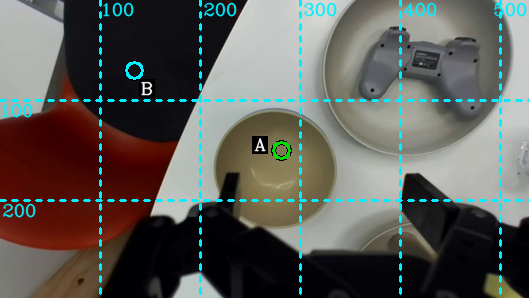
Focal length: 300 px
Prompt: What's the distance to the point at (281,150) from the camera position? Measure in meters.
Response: approx. 0.432 m

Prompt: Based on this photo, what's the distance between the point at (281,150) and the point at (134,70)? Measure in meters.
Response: approx. 0.553 m

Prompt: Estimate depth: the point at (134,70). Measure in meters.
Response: approx. 0.791 m

